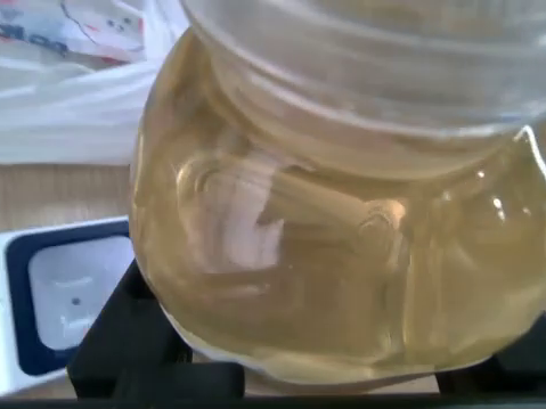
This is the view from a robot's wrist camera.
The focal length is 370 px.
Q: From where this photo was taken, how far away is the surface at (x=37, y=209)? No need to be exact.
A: 27 cm
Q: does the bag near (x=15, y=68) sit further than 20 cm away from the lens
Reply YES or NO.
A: YES
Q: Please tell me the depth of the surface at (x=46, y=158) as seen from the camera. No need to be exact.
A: 29 cm
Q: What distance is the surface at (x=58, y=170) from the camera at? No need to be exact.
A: 29 cm
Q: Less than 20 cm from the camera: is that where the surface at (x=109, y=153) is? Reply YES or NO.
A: NO
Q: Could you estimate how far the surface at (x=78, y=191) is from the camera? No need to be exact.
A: 30 cm
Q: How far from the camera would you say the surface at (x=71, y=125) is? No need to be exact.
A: 29 cm
